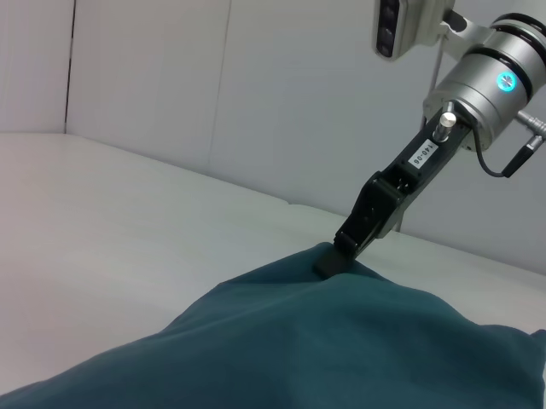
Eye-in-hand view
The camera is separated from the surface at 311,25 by 833 millimeters.
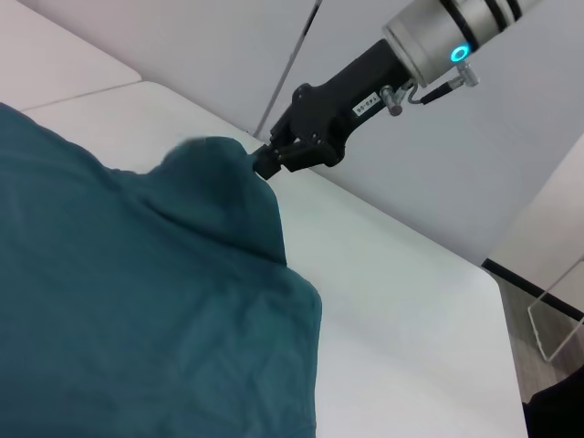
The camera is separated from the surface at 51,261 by 407 millimeters.
